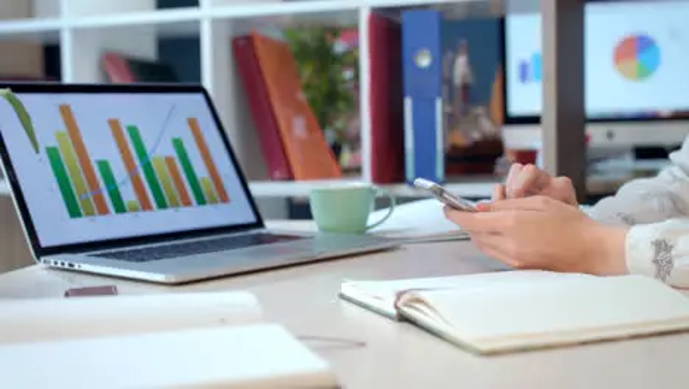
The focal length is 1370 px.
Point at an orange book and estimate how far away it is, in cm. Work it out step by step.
Location: (295, 112)
Edges: (264, 36), (320, 179)
Span in the image = sqrt((320 - 264)**2 + (179 - 36)**2) = 154 px
Physical span ~ 29.6 cm
Depth = focal length * physical span / span in the image = 1370 * 29.6 / 154 = 263.3 cm
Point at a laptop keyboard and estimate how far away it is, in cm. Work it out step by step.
Location: (195, 248)
Edges: (93, 255), (302, 237)
Span in the image = sqrt((302 - 93)**2 + (255 - 237)**2) = 210 px
Physical span ~ 25.8 cm
Depth = focal length * physical span / span in the image = 1370 * 25.8 / 210 = 168.3 cm
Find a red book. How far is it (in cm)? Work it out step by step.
Location: (386, 100)
Edges: (383, 16), (389, 183)
Span in the image = sqrt((389 - 383)**2 + (183 - 16)**2) = 167 px
Physical span ~ 29.8 cm
Depth = focal length * physical span / span in the image = 1370 * 29.8 / 167 = 244.5 cm
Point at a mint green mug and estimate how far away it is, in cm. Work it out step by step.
Location: (346, 207)
Edges: (311, 209), (395, 204)
Span in the image = sqrt((395 - 311)**2 + (209 - 204)**2) = 84 px
Physical span ~ 11.2 cm
Depth = focal length * physical span / span in the image = 1370 * 11.2 / 84 = 182.7 cm
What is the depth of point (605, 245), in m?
1.507
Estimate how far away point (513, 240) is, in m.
1.541
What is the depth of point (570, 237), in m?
1.514
